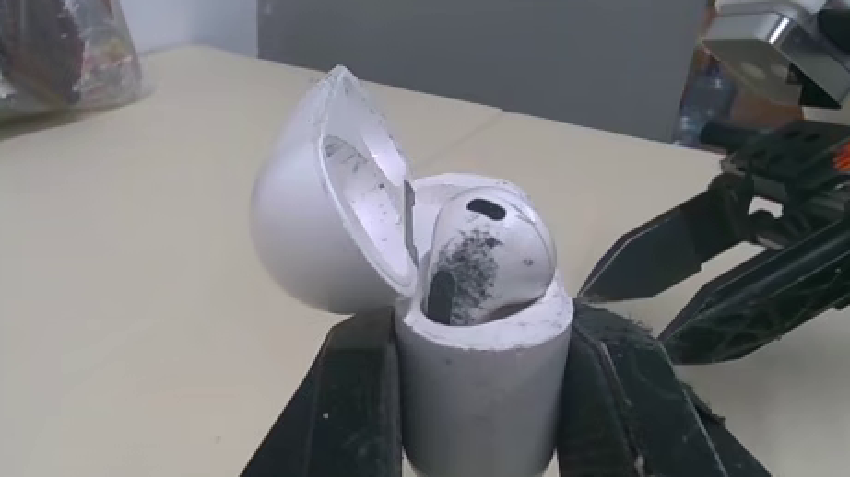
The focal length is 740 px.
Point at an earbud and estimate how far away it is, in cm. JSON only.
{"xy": [493, 256], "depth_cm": 8.0}
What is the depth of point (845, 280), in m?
0.23
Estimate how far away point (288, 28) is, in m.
0.88
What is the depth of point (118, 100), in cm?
58.0
